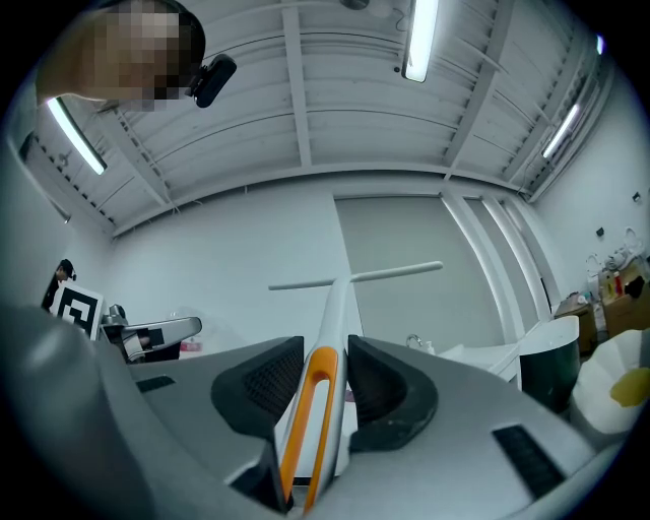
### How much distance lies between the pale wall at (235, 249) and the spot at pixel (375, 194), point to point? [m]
From the pale wall at (235, 249) to the spot at pixel (375, 194) it is 1.58 m.

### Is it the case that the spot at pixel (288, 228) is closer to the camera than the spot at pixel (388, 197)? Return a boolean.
true

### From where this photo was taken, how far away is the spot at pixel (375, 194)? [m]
The image puts the spot at pixel (375, 194) at a depth of 1.66 m.

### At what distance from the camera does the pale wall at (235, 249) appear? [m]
From where the picture was taken, the pale wall at (235, 249) is about 1.19 m away.

